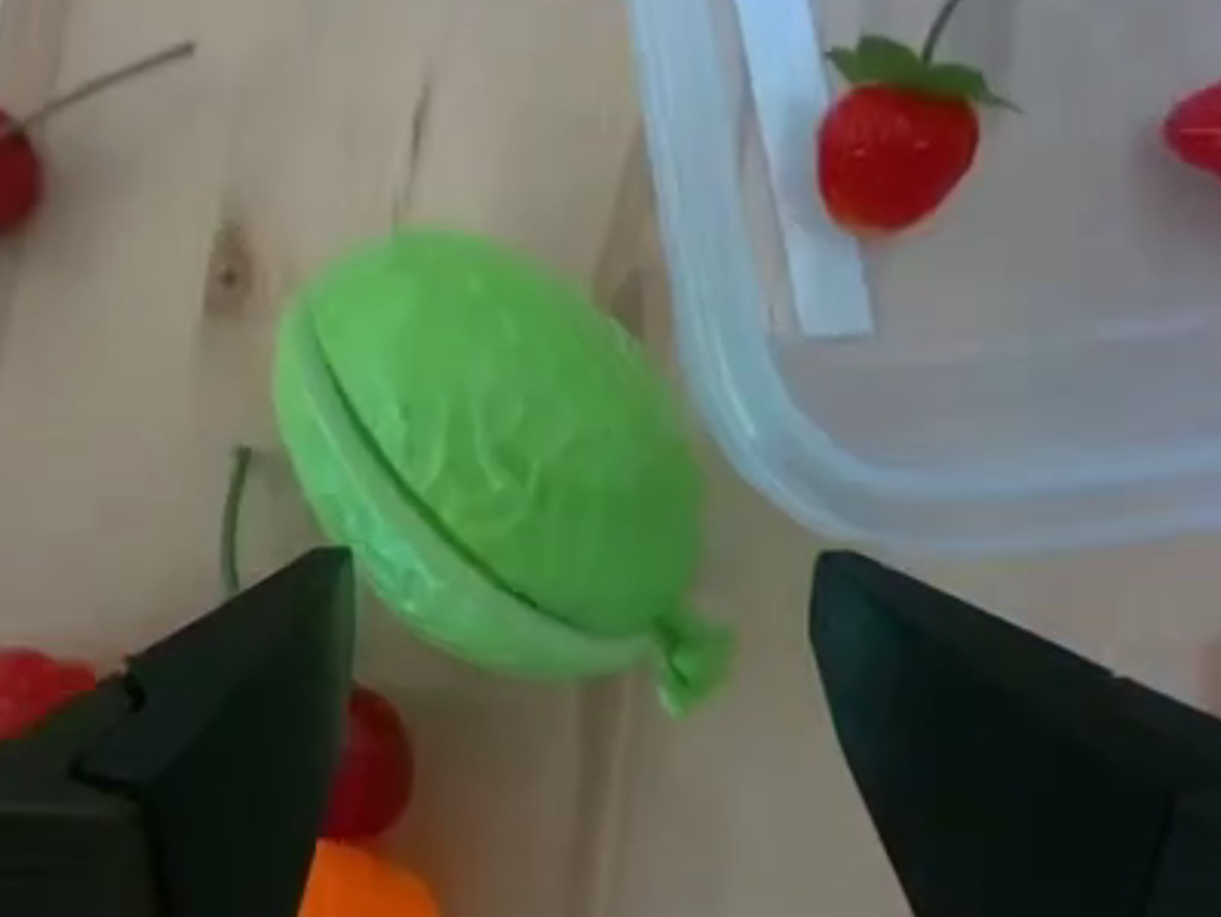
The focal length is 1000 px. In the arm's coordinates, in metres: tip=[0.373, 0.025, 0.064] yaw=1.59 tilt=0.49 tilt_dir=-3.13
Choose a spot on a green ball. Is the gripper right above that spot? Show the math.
Green ball: pixel (489, 495)
Where the gripper would land: (578, 587)
Gap right in the image ~ -0.011 m
Gap up in the image ~ 0.011 m
Image right, in the arm's axes = (cos(yaw), sin(yaw)) = (cos(1.59), sin(1.59)) = (-0.019, 1.000)
Image up, in the arm's axes = (-sin(yaw), cos(yaw)) = (-1.000, -0.019)
Move = gap right * image right + gap up * image up = -0.011 * (-0.019, 1.000) + 0.011 * (-1.000, -0.019) = (-0.011, -0.011) m
Goal = tip + move = (0.373, 0.025) + (-0.011, -0.011) = (0.362, 0.014) m
Length of the move = sqrt((-0.011)**2 + (-0.011)**2) = 0.016 m
Lined up (within 0.02 m)? 0.016 < 0.02, so yes
